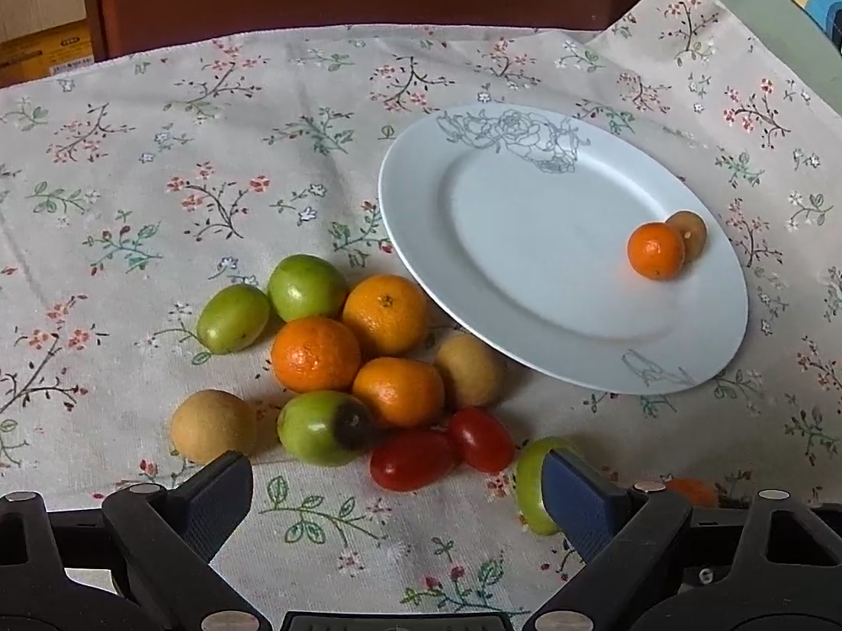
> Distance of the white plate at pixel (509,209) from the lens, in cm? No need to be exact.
I'd estimate 29 cm.
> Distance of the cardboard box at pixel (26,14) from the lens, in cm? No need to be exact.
I'd estimate 36 cm.
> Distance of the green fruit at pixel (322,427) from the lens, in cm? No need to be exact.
I'd estimate 18 cm.
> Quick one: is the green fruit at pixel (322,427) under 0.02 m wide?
nope
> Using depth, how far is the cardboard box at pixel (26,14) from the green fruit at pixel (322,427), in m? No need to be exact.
approx 0.47 m
